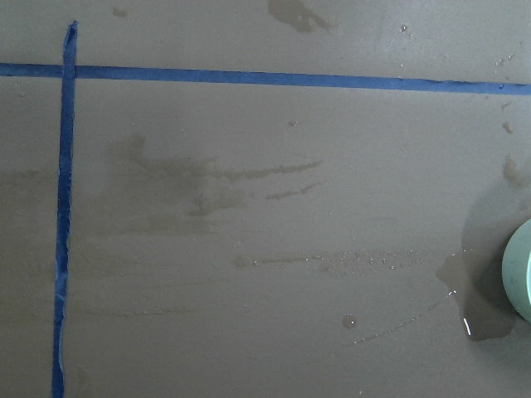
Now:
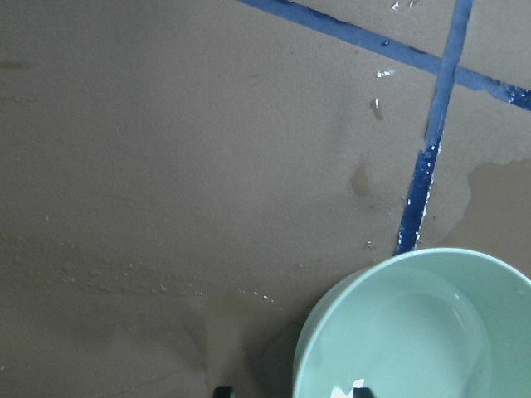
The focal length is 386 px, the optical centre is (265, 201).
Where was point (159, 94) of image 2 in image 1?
[388, 157]
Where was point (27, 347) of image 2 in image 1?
[364, 305]
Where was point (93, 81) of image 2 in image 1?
[354, 161]
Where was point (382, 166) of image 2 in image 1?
[519, 159]
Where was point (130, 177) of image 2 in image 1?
[387, 205]
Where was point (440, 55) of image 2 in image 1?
out of view
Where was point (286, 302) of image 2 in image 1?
[487, 250]
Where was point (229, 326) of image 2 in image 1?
[460, 270]
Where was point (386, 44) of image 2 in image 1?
[501, 87]
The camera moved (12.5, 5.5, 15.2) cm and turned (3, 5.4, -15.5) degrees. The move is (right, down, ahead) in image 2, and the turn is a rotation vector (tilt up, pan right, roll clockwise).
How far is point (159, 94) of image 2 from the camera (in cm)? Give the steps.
Match in image 1: (388, 157)
Lens distortion: small
Corrected for the turn = (388, 157) rotated by (-3, -5.4, 15.5) degrees = (353, 207)
Parallax in x = 353 - 159 = 194 px
Pixels from centre = 353 - 265 = 88 px
Depth = (focal length × move right - pixels from centre × move ahead) / parallax = (386 × 12.5 - 88 × 15.2) / 194 = (4825 - 1337.6) / 194 = 3487.4 / 194 = 18.0 cm
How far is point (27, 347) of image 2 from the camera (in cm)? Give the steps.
Match in image 1: (364, 305)
Lens distortion: small
Corrected for the turn = (364, 305) rotated by (-3, -5.4, 15.5) degrees = (294, 343)
Parallax in x = 294 - 27 = 267 px
Pixels from centre = 294 - 265 = 29 px
Depth = (focal length × move right - pixels from centre × move ahead) / parallax = (386 × 12.5 - 29 × 15.2) / 267 = (4825 - 440.8) / 267 = 4384.2 / 267 = 16.4 cm
